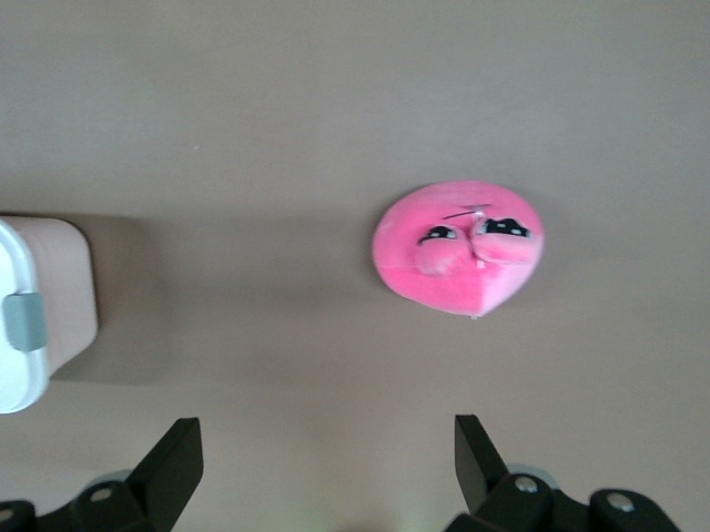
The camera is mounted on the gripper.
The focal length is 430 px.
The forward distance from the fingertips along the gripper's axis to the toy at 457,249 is 8.8 in.
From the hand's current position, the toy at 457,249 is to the right.
